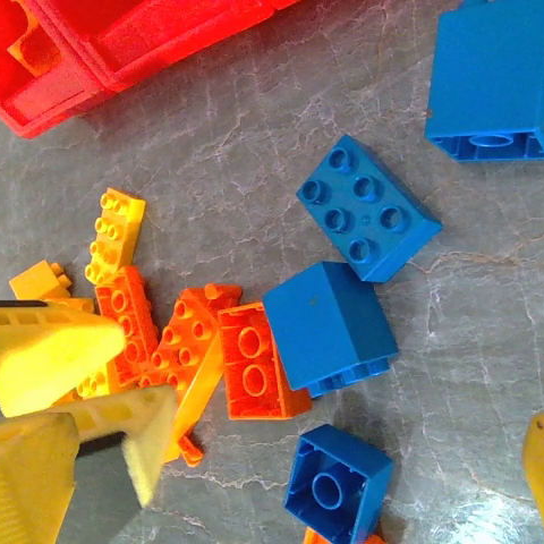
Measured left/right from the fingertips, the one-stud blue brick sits 1.4 centimeters to the right.
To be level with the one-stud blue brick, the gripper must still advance 4.6 centimeters.
